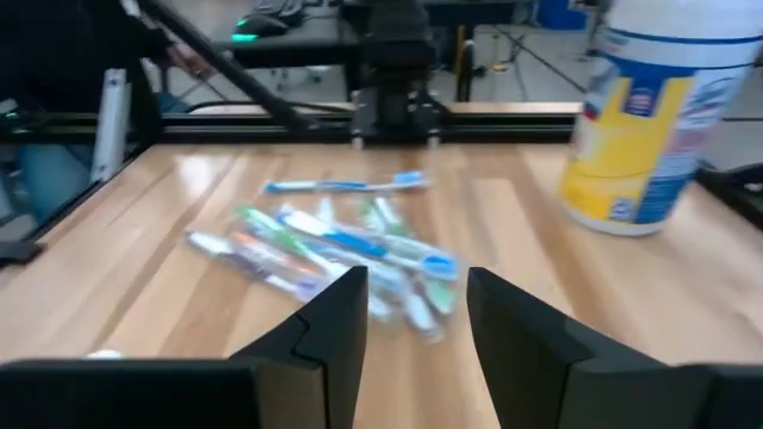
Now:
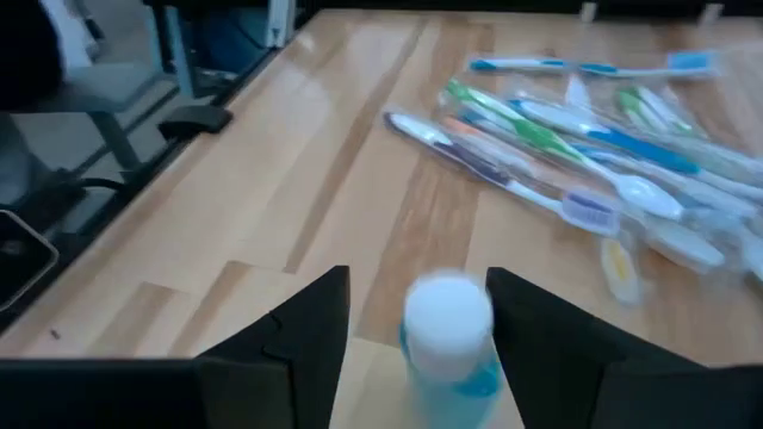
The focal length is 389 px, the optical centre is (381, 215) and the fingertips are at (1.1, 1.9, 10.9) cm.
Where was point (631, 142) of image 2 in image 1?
[347, 239]
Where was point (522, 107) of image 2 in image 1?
[284, 220]
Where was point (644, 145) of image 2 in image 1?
[354, 241]
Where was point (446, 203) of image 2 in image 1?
[220, 301]
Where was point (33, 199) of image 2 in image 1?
out of view
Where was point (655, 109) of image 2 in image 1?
[382, 213]
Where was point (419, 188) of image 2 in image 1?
[202, 291]
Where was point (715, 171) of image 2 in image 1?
[396, 253]
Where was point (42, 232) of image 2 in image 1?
out of view
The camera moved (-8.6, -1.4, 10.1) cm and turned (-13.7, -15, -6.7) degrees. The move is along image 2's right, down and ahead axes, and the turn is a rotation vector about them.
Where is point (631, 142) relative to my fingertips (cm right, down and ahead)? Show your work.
In image 1: (347, 239)
Lens distortion: small
Without the rotation = (347, 239) rotated by (13.7, 15, 6.7) degrees = (453, 146)
Shift in x = 453 − 631 = -178 px
Pixels from centre = 453 − 381 = 72 px
Depth = (focal length × move right − pixels from centre × move ahead) ÷ shift = (389 × (-8.6) − 72 × 10.1) ÷ (-178) = (-3345.4 − 727.2) ÷ (-178) = -4072.6 ÷ (-178) = 22.9 cm
Right of the camera ≈ 14.9 cm
Down from the camera ≈ -4.4 cm
Offset = (right, down, depth) − fingertips = (14.9, -4.4, 22.9) − (1.1, 1.9, 10.9) = (13.8, -6.3, 12.0) cm
Would closing now pinch that exact spot? no
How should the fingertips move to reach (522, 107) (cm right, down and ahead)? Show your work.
In image 1: (284, 220)
Lens distortion: small
Without the rotation = (284, 220) rotated by (13.7, 15, 6.7) degrees = (392, 121)
Shift in x = 392 − 522 = -130 px
Pixels from centre = 392 − 381 = 11 px
Depth = (focal length × move right − pixels from centre × move ahead) ÷ shift = (389 × (-8.6) − 11 × 10.1) ÷ (-130) = (-3345.4 − 111.1) ÷ (-130) = -3456.5 ÷ (-130) = 26.6 cm
Right of the camera = (x − centre x) × depth ÷ focal length = (522 − 381) × 26.6 ÷ 389 = 9.6 cm
Down from the camera = (y − centre y) × depth ÷ focal length = (107 − 215) × 26.6 ÷ 389 = -7.4 cm
Offset = (right, down, depth) − fingertips = (9.6, -7.4, 26.6) − (1.1, 1.9, 10.9) = (8.5, -9.3, 15.7) cm
Would closing now pinch that exact spot? no
